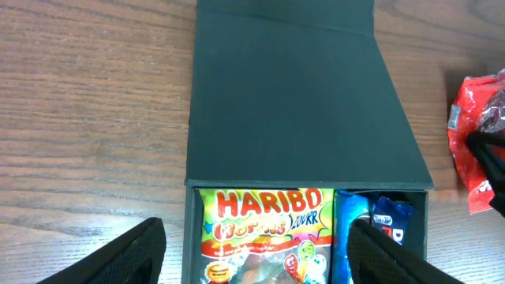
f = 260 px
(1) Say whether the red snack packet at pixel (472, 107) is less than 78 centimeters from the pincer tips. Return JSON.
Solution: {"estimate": true}
